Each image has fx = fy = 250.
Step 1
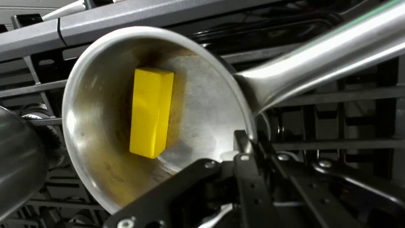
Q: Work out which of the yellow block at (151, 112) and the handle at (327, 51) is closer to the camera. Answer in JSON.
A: {"answer": "handle"}
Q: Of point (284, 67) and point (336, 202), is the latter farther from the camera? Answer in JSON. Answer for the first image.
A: {"answer": false}
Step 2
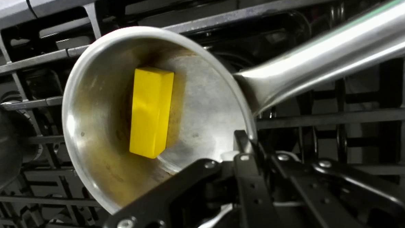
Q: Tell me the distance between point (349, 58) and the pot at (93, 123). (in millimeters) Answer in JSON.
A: {"answer_mm": 202}
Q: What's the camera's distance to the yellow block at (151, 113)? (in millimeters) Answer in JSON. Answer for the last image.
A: {"answer_mm": 222}
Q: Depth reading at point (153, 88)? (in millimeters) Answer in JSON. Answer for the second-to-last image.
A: {"answer_mm": 213}
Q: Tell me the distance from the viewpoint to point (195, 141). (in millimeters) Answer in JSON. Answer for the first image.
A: {"answer_mm": 235}
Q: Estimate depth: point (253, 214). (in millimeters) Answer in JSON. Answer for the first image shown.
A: {"answer_mm": 80}
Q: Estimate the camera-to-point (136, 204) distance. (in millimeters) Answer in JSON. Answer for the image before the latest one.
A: {"answer_mm": 93}
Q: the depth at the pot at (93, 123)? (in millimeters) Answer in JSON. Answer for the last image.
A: {"answer_mm": 223}
